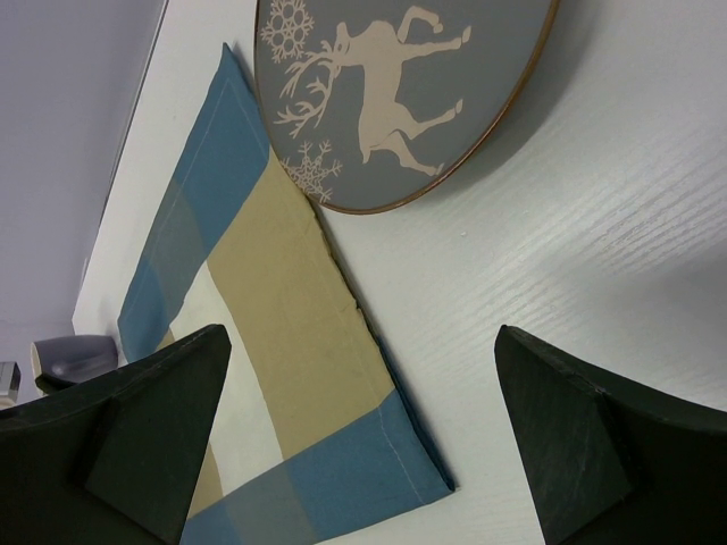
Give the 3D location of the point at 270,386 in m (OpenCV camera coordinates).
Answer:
(-0.071, 0.092, 0.357)

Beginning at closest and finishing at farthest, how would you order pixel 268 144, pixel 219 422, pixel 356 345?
pixel 356 345 < pixel 268 144 < pixel 219 422

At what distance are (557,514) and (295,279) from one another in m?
0.243

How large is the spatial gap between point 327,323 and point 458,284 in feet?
0.347

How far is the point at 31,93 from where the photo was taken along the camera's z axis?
0.512 m

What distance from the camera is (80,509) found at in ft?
0.239

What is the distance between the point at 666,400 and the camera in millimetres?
82

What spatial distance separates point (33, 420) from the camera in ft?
0.227

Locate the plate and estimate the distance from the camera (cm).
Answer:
(398, 102), 23.2 cm

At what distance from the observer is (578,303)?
0.602ft

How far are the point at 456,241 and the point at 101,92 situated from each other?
1.755 feet

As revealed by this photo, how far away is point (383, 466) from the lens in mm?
269

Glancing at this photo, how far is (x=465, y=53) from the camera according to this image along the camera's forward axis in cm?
20.0

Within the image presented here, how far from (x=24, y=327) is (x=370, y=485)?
3.037 ft

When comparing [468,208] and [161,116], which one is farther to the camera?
[161,116]

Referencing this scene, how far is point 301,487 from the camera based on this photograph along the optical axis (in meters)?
0.336

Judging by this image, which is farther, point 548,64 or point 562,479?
point 548,64

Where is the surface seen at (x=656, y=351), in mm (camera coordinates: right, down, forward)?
(110, 30, 165)
